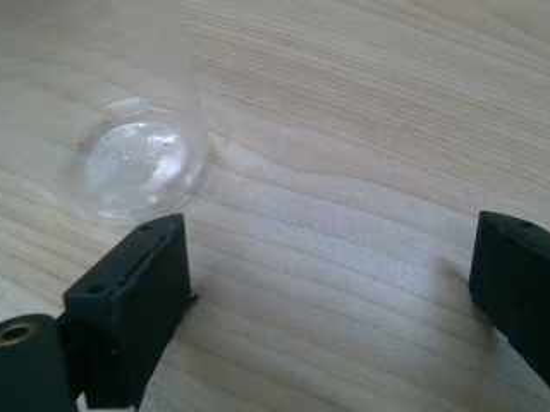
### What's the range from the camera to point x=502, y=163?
Looks like 119 mm.

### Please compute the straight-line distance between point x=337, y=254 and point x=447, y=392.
About 44 mm.

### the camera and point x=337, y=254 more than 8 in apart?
no

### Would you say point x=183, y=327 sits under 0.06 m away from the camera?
no

